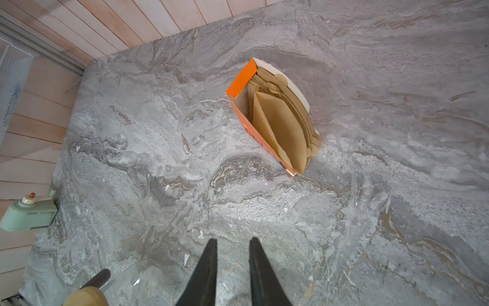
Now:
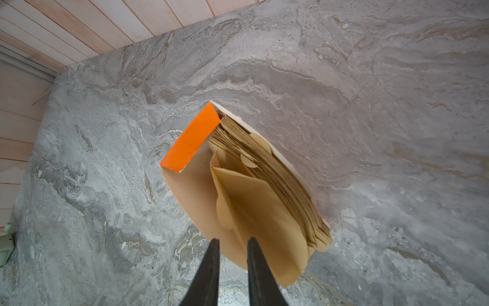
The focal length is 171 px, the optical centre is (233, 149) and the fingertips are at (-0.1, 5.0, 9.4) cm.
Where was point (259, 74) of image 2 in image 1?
[269, 56]
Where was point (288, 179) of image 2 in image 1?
[297, 102]
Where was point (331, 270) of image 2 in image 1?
[321, 171]
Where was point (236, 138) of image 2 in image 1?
[266, 79]
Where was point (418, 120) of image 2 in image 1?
[371, 77]
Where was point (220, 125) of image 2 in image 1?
[256, 73]
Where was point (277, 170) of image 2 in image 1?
[290, 96]
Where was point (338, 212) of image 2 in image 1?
[325, 137]
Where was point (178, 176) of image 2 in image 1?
[235, 100]
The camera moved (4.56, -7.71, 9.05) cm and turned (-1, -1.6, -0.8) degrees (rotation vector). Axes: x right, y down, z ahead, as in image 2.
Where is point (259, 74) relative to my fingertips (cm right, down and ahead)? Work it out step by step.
Same point in image 1: (269, 56)
Lens distortion: small, but non-square pixels can throw off triangulation
Depth by eye ≈ 23.3 cm
Right of the camera ≈ 3.6 cm
Down from the camera ≈ -9.7 cm
From the fingertips = (right, down, depth) − fingertips = (3.6, -9.7, 23.3) − (-0.1, 5.0, 9.4) = (3.7, -14.7, 13.9) cm
If I closed now, would that point be between the fingertips? no
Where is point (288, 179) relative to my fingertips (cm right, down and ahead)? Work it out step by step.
Same point in image 1: (297, 102)
Lens distortion: small, but non-square pixels can throw off triangulation
Depth by eye ≈ 11.4 cm
Right of the camera = (x − centre x) × depth ÷ focal length = (288 − 233) × 11.4 ÷ 171 = 3.7 cm
Down from the camera = (y − centre y) × depth ÷ focal length = (179 − 149) × 11.4 ÷ 171 = 2.0 cm
From the fingertips = (right, down, depth) − fingertips = (3.7, 2.0, 11.4) − (-0.1, 5.0, 9.4) = (3.8, -3.0, 2.0) cm
If I closed now, would that point be between the fingertips? no
